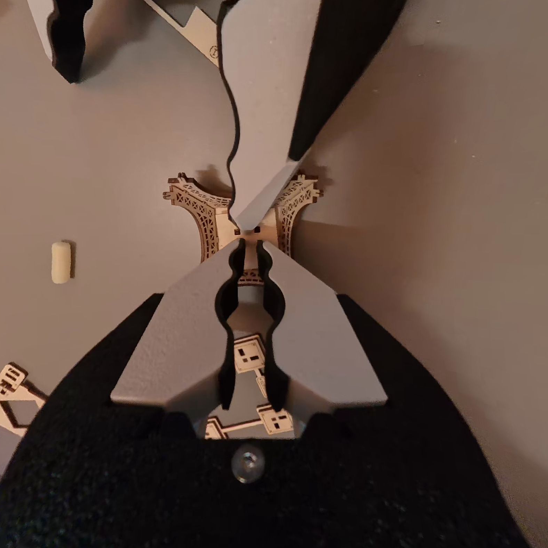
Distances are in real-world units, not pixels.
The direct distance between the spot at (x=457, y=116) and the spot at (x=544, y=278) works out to 4.1 inches.
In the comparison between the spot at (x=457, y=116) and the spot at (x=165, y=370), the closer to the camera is the spot at (x=165, y=370).
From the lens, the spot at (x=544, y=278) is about 6.7 inches away.
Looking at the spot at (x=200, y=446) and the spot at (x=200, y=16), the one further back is the spot at (x=200, y=16).
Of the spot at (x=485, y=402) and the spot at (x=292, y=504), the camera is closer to the spot at (x=292, y=504).
